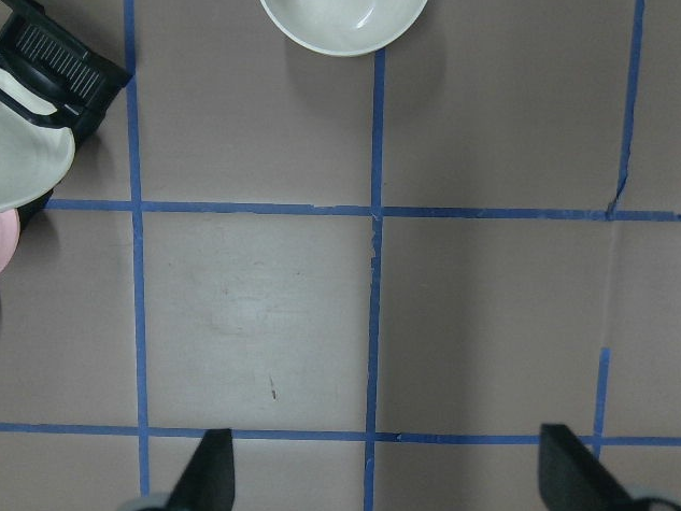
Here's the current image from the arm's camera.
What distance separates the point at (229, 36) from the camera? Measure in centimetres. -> About 47.7cm.
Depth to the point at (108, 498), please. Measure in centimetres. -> About 53.8cm.
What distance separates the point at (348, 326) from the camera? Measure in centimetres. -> About 51.2cm.
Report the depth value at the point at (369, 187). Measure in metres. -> About 0.494m.
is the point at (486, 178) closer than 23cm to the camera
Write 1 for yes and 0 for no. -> 0
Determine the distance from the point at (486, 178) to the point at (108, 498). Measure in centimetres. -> About 52.3cm.
